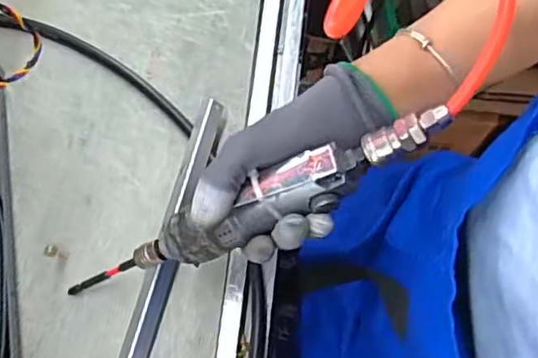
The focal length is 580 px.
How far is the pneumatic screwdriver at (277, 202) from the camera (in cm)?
39.3
